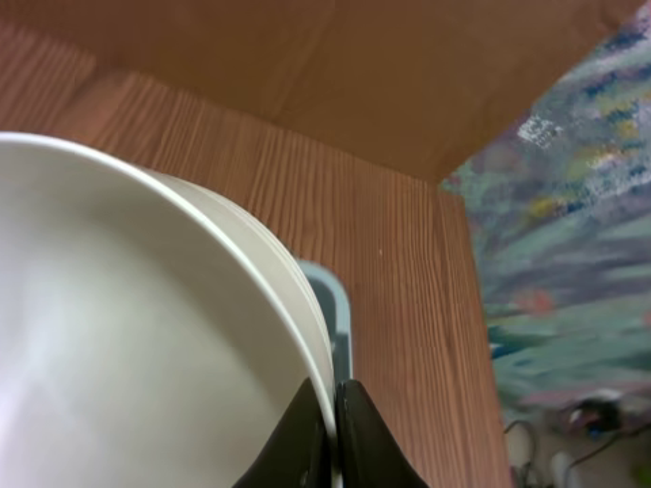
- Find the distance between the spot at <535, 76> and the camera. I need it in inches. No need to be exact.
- Approximately 16 in
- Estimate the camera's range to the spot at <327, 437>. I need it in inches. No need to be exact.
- Approximately 3 in
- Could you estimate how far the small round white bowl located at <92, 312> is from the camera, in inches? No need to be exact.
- Approximately 5 in
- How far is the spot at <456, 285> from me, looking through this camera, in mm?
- Approximately 460 mm
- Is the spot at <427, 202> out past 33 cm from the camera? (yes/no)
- Yes
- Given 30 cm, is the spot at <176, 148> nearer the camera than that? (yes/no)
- No
